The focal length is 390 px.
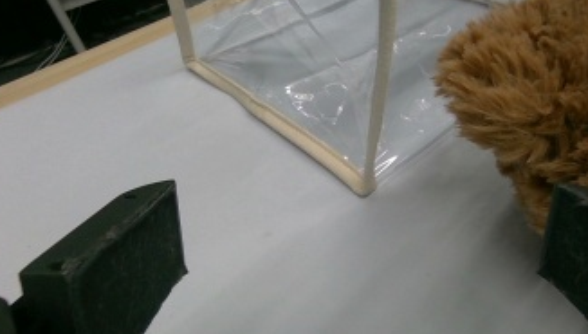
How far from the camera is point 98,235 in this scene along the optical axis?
0.070m

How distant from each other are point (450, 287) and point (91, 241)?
0.149 m

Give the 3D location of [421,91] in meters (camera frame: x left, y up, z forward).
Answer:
(-0.090, 0.054, 0.272)

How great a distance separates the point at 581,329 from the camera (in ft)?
0.479

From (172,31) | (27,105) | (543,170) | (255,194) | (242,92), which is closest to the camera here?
(543,170)

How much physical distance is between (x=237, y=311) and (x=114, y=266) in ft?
0.385

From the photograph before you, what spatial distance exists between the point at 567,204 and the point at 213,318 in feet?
0.491

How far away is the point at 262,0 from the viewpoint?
41.7cm

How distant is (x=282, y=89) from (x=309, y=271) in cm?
15.5

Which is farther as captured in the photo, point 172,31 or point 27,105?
point 172,31

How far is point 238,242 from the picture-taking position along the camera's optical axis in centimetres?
20.4

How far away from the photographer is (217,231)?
21.1 centimetres

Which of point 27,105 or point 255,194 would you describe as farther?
point 27,105

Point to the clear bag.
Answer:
[305,62]

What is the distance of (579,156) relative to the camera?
0.093m

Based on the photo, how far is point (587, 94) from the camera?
3.85 inches

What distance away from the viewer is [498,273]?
16.9 centimetres

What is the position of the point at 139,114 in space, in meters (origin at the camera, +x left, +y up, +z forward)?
(0.113, 0.039, 0.300)
